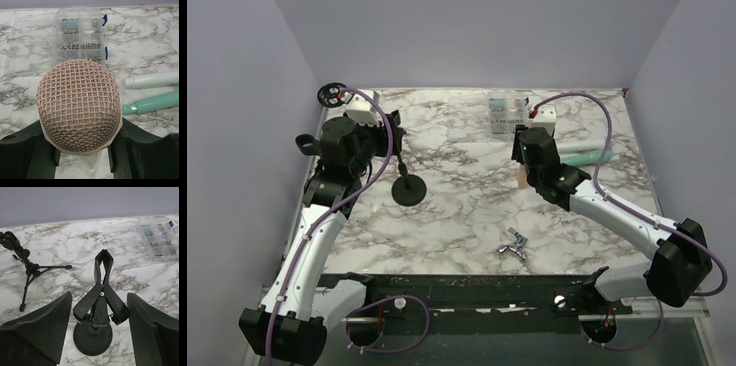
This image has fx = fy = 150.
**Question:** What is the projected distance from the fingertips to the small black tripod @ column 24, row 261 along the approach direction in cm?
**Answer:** 19.3 cm

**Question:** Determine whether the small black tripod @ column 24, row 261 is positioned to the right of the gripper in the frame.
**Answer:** no

